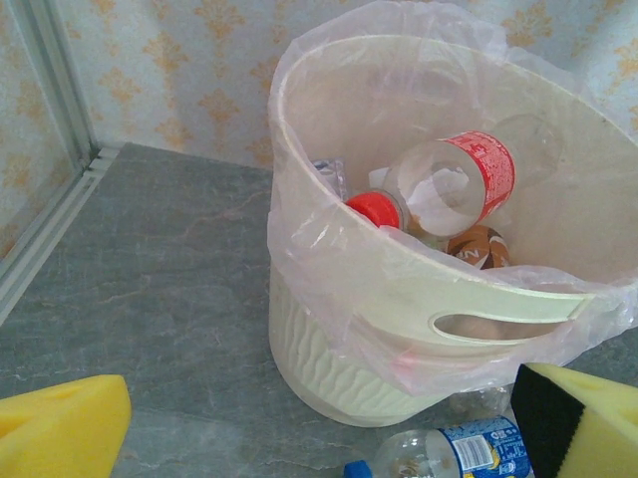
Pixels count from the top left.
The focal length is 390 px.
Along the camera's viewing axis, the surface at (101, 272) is 18.6 in out.
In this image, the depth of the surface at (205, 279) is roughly 19.4 in.
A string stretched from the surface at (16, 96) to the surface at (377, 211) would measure 20.4 in.
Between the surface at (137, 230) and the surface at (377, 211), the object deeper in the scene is the surface at (137, 230).
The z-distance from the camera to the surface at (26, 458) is 2.5 in.
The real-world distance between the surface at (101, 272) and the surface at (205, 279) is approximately 4.9 in.
